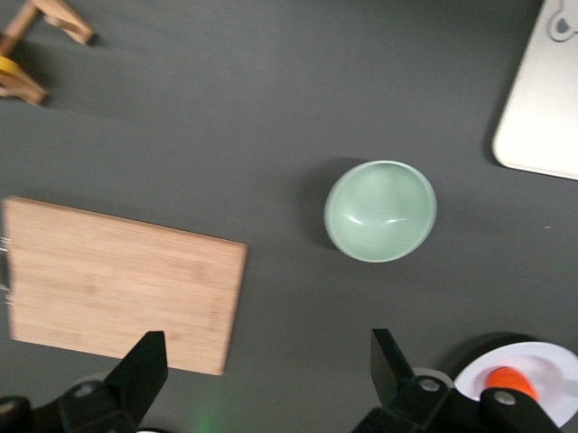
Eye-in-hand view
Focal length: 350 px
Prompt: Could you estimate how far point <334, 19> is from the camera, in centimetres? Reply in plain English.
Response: Looks like 41.4 centimeters.

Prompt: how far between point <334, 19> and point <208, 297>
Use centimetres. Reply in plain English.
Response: Roughly 41.1 centimeters.

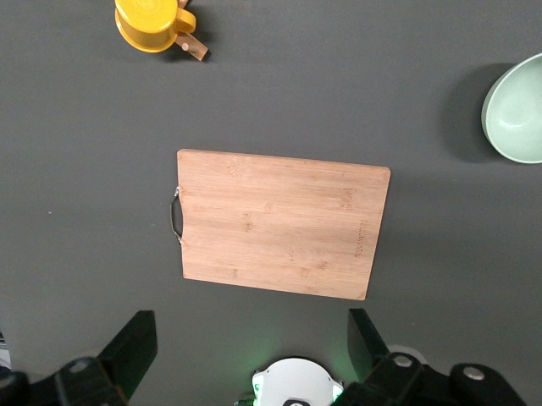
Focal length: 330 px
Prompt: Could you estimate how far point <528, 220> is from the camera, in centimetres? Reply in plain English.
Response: Looks like 50.2 centimeters.

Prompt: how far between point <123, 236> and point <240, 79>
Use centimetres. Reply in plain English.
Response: Roughly 35.2 centimeters.

